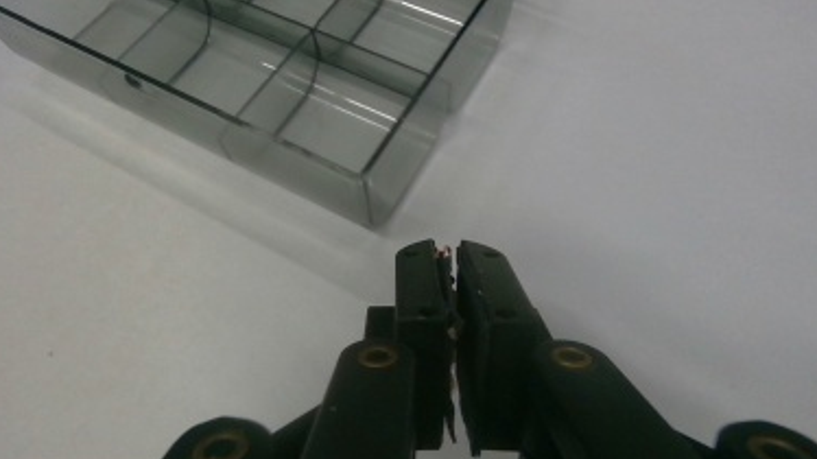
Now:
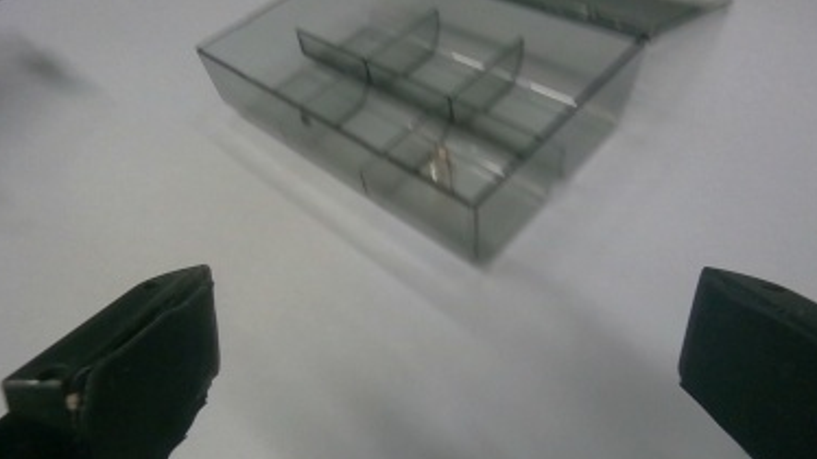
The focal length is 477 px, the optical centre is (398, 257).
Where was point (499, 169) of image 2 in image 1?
[385, 112]
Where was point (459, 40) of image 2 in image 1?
out of view
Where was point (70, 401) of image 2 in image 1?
on the gripper
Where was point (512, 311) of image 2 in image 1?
hidden
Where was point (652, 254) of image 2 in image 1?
[551, 187]
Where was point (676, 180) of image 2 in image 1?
[566, 100]
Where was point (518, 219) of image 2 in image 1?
[412, 169]
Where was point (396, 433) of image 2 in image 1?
hidden
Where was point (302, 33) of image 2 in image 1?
out of view
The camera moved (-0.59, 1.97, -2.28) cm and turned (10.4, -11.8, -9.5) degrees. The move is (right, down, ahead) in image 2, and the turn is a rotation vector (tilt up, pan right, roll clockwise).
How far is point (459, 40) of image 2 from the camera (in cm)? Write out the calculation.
In image 1: out of view, so can't triangulate
Depth ≈ 27.5 cm
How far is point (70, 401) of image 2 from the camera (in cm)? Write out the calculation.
In image 1: it moves with the camera, so can't triangulate
Depth ≈ 5.6 cm
